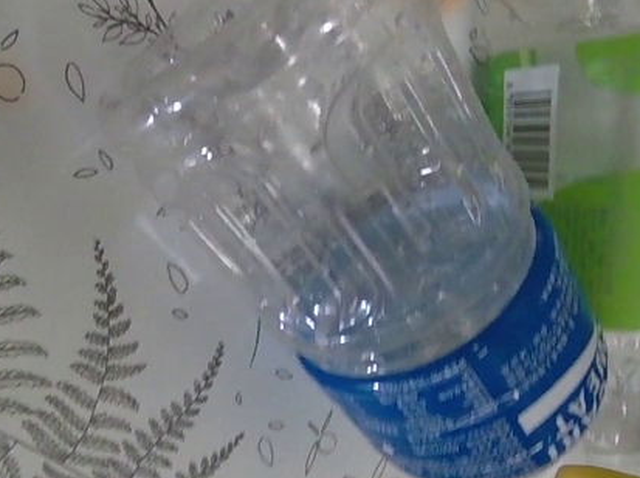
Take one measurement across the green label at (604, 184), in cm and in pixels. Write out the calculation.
Real span ≈ 6.9 cm
Edge pixels: (604, 40), (604, 324)
Apparent span = 324 − 40 = 284 px
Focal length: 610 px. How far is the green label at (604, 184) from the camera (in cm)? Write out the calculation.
Depth = focal length × real span / apparent span = 610 × 6.9 / 284 = 14.8 cm
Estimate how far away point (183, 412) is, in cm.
16.0
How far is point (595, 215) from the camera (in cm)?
14.8
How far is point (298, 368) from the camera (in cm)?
17.4
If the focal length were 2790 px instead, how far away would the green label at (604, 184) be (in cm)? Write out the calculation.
Depth = focal length × real span / apparent span = 2790 × 6.9 / 284 = 67.8 cm
